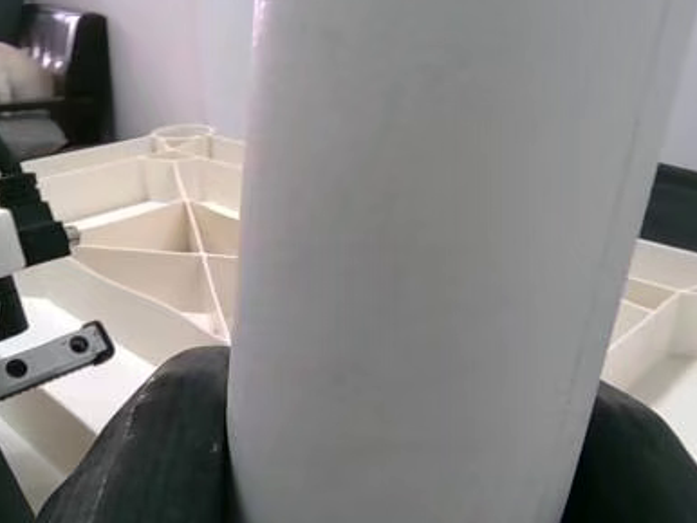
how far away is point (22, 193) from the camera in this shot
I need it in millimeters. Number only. 179
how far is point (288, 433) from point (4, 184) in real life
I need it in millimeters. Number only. 146
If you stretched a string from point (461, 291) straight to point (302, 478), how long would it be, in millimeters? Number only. 21
